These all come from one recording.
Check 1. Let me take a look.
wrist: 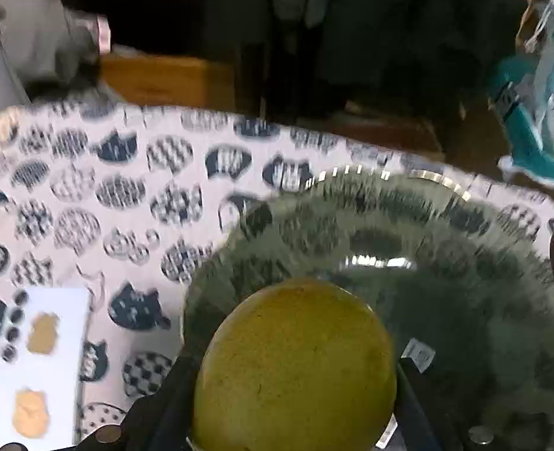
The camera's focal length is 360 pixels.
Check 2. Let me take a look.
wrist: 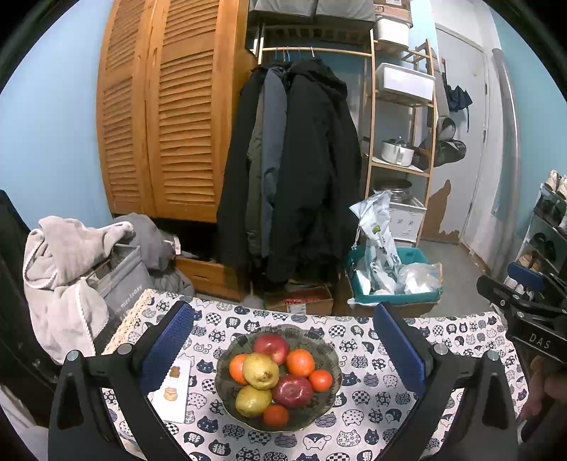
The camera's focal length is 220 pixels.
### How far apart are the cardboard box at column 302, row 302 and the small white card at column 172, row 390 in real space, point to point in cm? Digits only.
64.3

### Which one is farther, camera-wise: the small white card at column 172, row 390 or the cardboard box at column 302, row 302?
cardboard box

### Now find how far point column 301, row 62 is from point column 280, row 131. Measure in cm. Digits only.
26.8

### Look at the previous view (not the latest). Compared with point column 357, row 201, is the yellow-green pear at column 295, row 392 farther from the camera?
No

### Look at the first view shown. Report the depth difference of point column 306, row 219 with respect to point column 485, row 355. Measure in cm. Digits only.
6.0

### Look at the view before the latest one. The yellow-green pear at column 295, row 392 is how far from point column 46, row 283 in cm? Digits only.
23.9

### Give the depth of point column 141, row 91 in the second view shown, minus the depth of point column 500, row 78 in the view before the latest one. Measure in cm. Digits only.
12.3

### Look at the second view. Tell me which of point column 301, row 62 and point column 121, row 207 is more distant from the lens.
point column 121, row 207

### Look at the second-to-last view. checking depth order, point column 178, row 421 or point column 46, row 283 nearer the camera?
point column 178, row 421

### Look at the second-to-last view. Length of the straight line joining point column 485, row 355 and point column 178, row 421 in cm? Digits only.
21.6

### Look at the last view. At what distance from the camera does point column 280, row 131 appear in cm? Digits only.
58.7

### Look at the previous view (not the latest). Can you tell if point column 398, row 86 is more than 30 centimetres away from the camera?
Yes

